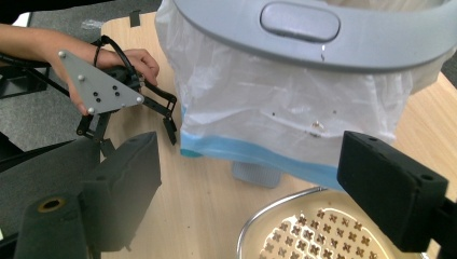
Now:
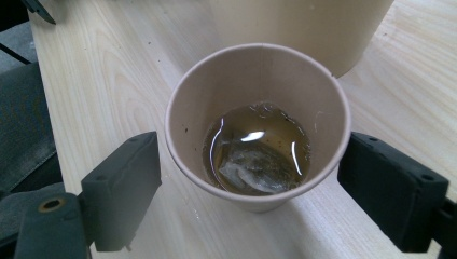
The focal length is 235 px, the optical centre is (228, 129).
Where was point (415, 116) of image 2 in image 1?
out of view
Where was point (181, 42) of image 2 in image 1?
[213, 238]
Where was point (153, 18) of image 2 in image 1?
[197, 195]
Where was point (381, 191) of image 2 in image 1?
on the gripper
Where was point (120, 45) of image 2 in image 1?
[165, 216]
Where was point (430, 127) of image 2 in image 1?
out of view
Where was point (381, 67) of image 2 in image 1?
out of view
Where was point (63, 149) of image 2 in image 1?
out of view
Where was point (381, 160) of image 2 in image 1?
on the gripper
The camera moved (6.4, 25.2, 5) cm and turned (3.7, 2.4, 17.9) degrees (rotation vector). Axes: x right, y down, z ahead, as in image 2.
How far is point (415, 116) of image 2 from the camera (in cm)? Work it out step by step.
Match in image 1: out of view, so can't triangulate
Depth by eye ≈ 17.2 cm
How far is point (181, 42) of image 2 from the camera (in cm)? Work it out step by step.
Match in image 1: (213, 238)
Lens distortion: small
With the camera's turn undone = (213, 238) rotated by (-3.7, -2.4, -17.9) degrees = (240, 258)
Parallax in y = 258 − 42 = 216 px
Pixels from centre = 258 − 129 = 129 px
Depth = (focal length × move down − pixels from centre × move ahead) / parallax = (235 × 25.2 − 129 × 5) / 216 = (5922 − 645) / 216 = 5277 / 216 = 24.4 cm
